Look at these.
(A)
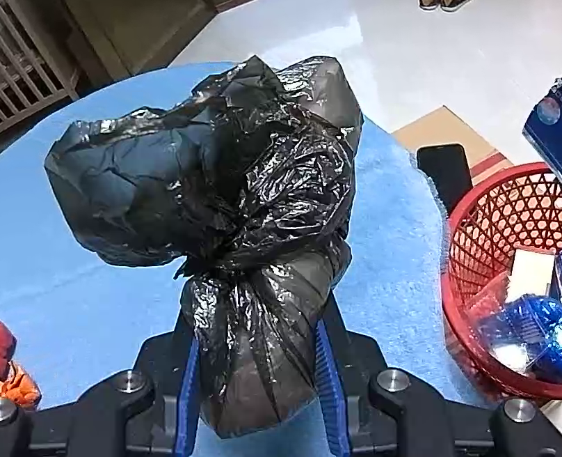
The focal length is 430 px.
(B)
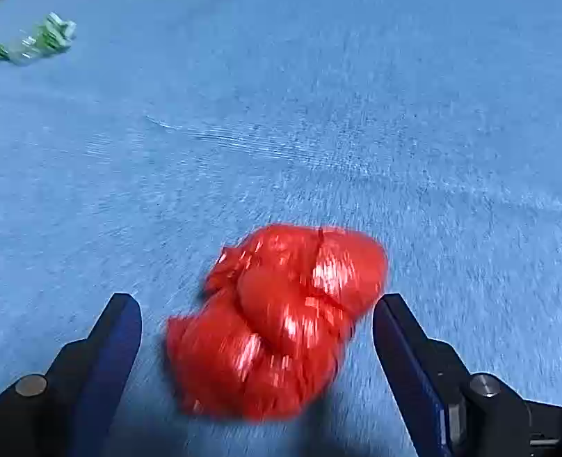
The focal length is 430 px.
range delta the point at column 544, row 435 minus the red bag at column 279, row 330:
-5.8 cm
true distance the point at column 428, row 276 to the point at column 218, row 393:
10.5 cm
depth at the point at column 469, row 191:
20.4 cm
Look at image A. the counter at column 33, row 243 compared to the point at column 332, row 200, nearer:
the point at column 332, row 200
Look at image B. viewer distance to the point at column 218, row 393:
13.2 cm
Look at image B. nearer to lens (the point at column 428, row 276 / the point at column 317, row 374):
the point at column 317, row 374
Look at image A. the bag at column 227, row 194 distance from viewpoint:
10.2 cm
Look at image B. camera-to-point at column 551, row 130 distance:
22.5 cm
